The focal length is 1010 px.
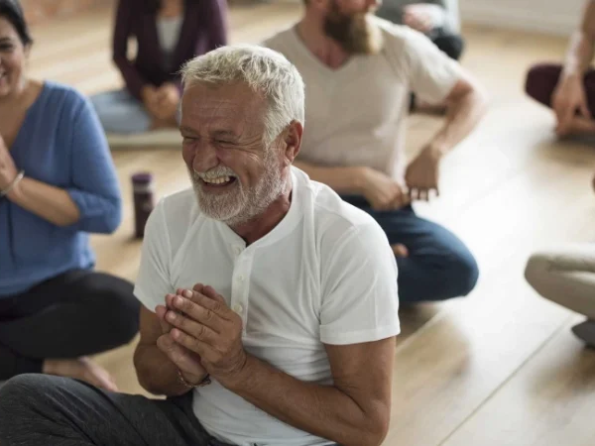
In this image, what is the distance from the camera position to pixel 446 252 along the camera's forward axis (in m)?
2.88

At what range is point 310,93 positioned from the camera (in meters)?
2.84

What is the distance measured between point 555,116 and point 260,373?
310cm

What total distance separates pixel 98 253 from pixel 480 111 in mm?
1326

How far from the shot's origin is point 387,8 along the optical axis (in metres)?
4.53

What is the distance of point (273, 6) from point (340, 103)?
160 inches

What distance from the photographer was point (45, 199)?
2.48 meters

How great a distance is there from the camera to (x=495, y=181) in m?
3.95

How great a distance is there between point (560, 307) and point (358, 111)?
33.0 inches

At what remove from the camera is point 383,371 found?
1.73 m

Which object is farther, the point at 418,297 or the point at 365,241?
the point at 418,297

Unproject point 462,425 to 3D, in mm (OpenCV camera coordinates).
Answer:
(393, 482, 2403)

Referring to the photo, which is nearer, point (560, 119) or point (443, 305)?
point (443, 305)

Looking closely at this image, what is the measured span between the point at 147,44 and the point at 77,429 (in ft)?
8.74

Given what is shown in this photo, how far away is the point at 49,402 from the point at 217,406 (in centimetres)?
31

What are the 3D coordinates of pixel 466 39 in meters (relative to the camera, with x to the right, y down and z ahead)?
(1.00, -1.09, 5.98)

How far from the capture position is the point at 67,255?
266 centimetres

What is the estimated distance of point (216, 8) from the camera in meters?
4.15

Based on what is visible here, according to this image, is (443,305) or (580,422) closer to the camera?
(580,422)

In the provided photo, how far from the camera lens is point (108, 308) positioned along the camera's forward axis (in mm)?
2575

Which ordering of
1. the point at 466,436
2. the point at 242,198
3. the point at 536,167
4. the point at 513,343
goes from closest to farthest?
the point at 242,198 < the point at 466,436 < the point at 513,343 < the point at 536,167

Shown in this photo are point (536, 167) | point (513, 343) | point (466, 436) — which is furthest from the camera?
point (536, 167)

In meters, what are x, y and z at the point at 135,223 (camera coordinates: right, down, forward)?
(-0.55, 0.00, 3.43)
